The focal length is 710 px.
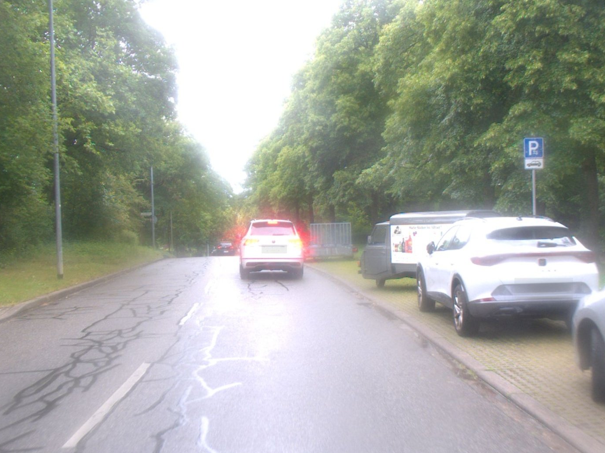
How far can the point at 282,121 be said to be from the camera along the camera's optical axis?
169 feet

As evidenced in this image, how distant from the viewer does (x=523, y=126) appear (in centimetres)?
1646

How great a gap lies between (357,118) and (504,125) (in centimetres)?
2455

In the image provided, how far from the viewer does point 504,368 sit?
24.0ft

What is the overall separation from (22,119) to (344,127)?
2296 cm

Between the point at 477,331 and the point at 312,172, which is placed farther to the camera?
the point at 312,172

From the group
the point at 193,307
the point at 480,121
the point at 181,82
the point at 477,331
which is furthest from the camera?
the point at 181,82

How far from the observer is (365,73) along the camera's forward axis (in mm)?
40865

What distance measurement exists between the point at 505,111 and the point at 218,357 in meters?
12.7

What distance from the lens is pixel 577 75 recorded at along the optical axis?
1602cm

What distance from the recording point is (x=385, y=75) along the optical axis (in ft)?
91.0

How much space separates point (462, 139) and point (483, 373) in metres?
11.8

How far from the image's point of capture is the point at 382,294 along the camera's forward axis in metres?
15.1

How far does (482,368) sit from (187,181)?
63556 mm

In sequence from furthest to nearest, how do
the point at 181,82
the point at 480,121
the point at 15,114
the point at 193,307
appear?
the point at 181,82
the point at 480,121
the point at 15,114
the point at 193,307

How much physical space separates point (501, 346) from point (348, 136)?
3428 centimetres

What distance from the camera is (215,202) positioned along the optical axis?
74138 mm

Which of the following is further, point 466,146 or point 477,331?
point 466,146

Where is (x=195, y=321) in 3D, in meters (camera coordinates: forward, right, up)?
(11.17, -1.68, -1.42)

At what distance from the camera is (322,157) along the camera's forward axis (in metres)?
42.1

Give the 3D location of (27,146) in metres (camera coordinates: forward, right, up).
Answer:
(20.60, -8.00, 2.23)

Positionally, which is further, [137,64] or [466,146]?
[137,64]

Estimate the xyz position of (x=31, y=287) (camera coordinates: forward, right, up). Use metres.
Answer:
(17.02, -6.49, -1.40)
